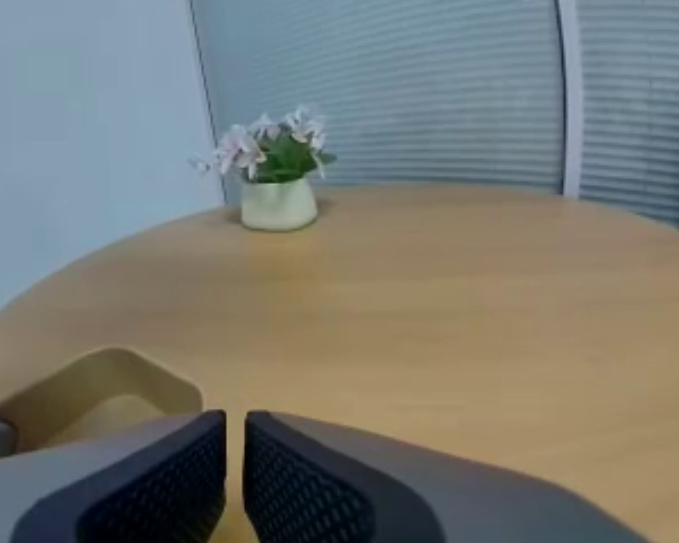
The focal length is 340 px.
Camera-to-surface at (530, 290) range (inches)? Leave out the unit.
13.3
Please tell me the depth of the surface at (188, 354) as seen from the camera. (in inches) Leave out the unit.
10.5
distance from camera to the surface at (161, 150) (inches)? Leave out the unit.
38.2
